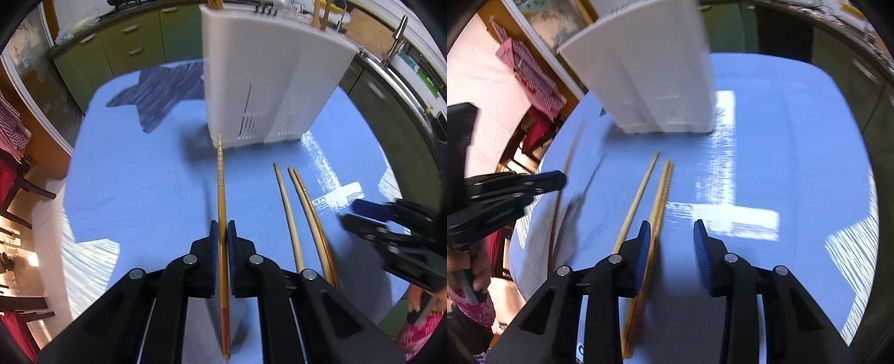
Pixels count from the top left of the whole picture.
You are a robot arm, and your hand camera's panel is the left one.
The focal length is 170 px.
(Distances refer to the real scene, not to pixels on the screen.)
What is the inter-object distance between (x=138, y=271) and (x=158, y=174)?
139mm

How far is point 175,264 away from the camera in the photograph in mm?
74

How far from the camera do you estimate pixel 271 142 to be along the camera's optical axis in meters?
0.217

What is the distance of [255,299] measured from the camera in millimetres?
141

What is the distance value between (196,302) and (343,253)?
17.9 cm

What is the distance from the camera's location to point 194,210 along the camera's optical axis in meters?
0.176

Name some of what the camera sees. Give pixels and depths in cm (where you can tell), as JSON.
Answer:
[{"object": "white plastic utensil holder", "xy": [265, 84], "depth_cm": 12.3}, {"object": "brown wooden chopstick", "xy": [221, 182]}]

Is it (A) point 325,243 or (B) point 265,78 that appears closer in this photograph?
(B) point 265,78

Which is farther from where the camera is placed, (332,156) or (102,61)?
(102,61)

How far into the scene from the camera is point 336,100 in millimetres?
284

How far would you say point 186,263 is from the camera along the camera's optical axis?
0.076m

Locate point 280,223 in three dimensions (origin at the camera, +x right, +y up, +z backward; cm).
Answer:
(6.3, -4.2, -17.5)

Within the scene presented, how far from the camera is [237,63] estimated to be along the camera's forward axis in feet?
0.330

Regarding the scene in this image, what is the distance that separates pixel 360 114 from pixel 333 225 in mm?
303

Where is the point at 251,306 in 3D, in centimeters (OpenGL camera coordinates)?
(3.0, -12.2, -13.8)

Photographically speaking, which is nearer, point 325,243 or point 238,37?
point 238,37

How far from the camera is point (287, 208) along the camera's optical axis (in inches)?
7.06

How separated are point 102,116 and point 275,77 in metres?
0.277
